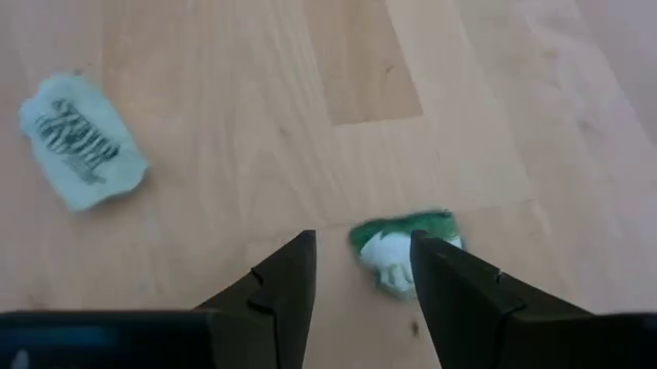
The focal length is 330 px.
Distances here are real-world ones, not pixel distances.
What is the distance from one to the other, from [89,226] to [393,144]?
128 mm

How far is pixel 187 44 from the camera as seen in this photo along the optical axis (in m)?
0.153

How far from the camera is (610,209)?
17.1 centimetres

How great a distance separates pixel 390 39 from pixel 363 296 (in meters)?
0.135

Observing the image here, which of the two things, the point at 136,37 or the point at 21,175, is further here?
the point at 136,37

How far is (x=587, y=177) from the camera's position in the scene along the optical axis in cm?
17.5

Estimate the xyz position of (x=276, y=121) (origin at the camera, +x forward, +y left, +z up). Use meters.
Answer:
(0.149, 0.024, 0.030)

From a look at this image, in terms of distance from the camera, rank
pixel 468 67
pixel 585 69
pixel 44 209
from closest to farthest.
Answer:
pixel 44 209 < pixel 468 67 < pixel 585 69

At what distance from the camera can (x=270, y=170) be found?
140 mm

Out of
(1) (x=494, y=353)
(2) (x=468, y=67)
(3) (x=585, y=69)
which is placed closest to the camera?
(1) (x=494, y=353)

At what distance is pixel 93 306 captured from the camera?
0.111 m

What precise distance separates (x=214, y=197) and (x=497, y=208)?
0.421ft

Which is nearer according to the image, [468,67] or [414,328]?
[414,328]

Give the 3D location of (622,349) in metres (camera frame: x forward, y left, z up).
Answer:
(0.037, -0.033, -0.018)

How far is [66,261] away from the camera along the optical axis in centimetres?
11.4

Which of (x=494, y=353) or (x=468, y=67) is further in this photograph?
(x=468, y=67)

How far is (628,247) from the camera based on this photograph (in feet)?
0.541

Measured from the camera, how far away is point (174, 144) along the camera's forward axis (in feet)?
0.446

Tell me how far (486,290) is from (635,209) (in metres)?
0.171

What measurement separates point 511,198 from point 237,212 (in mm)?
129

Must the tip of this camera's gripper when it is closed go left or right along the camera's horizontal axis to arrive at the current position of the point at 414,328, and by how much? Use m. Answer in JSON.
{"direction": "right", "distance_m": 0.022}

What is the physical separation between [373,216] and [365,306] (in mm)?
37

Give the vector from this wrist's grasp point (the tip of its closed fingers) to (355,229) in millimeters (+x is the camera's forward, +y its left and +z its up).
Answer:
(30, 0, 1)

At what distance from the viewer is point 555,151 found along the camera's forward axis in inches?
6.96

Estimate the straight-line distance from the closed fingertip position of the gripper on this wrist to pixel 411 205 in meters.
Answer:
0.048

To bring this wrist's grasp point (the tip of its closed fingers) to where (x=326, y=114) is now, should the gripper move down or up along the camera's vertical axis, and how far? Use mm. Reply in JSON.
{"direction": "up", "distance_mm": 53}

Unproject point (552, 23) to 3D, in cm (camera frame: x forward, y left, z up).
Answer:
(21.4, -14.5, 10.7)
